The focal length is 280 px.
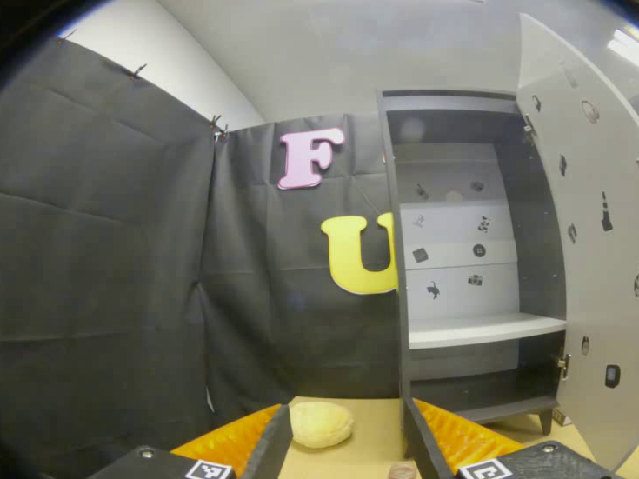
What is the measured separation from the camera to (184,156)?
0.999 metres

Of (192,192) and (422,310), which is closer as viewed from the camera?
(422,310)

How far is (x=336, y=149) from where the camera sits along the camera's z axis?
1091mm

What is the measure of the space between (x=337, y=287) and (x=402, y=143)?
1.860ft

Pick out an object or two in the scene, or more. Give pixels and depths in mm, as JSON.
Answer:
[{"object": "tall dark cabinet", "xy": [462, 255], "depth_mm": 695}]

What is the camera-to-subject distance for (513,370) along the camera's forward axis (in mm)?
539

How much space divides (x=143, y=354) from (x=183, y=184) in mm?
710

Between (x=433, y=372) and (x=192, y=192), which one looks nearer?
(x=433, y=372)

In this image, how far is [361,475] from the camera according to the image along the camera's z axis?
36.6 centimetres

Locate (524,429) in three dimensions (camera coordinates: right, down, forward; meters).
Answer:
(0.489, 0.512, 0.375)

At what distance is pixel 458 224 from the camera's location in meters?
0.717

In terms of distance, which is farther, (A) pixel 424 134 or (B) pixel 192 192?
(B) pixel 192 192

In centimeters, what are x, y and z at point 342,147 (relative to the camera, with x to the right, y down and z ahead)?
(8.5, -43.5, 109.2)

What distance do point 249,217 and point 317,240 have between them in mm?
297

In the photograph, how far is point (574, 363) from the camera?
295mm

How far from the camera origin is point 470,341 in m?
0.409

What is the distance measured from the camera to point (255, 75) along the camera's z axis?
6.426 feet

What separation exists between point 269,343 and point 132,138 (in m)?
0.948
